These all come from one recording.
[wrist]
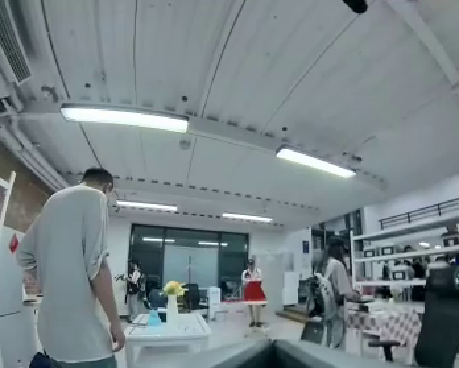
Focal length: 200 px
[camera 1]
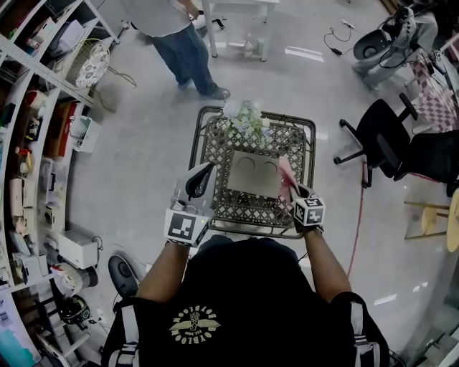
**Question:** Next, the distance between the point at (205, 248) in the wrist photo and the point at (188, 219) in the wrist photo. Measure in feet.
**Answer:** 2.7 feet

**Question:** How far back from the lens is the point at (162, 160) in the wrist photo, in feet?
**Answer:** 10.4 feet

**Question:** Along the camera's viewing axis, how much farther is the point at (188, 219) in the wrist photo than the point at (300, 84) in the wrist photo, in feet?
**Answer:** 10.0 feet

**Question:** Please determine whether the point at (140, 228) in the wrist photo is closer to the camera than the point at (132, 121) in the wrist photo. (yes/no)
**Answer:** no

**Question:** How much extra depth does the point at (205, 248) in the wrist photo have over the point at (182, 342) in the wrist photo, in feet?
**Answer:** 12.4 feet

